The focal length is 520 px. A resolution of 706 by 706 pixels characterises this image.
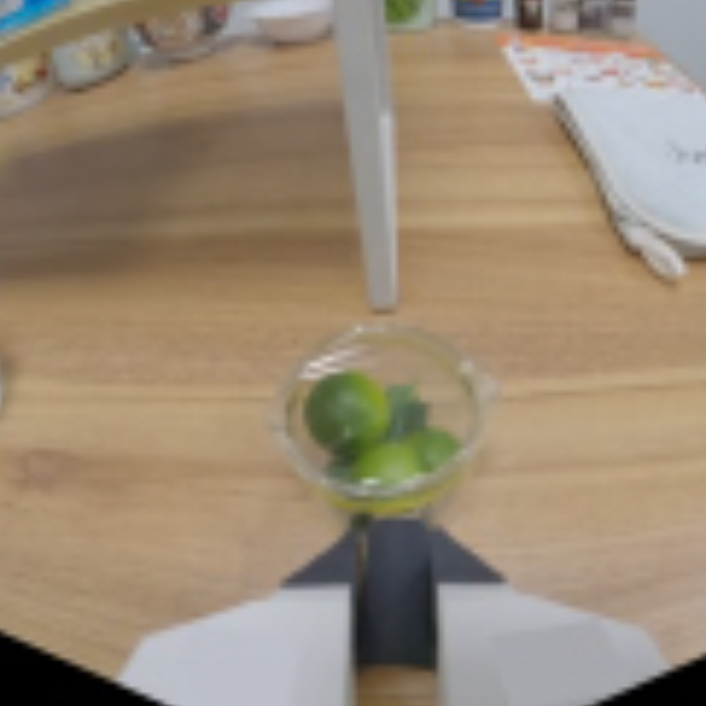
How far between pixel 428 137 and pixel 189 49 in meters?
0.356

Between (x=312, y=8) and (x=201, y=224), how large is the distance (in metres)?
0.399

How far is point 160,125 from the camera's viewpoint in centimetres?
41.0

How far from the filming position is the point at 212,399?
0.219 meters

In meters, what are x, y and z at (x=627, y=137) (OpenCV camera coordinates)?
(0.185, -0.142, 0.286)

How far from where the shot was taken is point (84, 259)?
294mm

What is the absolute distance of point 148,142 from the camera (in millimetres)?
389

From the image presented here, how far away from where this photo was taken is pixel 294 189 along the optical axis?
1.027 feet

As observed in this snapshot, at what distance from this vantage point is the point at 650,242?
0.231 meters

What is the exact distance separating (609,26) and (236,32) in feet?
1.593

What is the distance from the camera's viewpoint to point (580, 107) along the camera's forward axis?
1.016 ft

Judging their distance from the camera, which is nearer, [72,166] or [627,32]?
[72,166]

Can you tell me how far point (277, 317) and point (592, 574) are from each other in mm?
179

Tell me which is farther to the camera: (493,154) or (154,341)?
(493,154)

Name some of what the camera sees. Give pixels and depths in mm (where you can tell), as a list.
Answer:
- wooden table (691,434): 178 mm
- white cloth (697,177): 254 mm
- small clear bowl (388,423)

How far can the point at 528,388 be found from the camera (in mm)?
205

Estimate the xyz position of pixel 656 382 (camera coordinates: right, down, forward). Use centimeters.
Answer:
(13.3, 1.7, 19.7)

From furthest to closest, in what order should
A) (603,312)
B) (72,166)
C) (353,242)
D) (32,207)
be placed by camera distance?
1. (72,166)
2. (32,207)
3. (353,242)
4. (603,312)
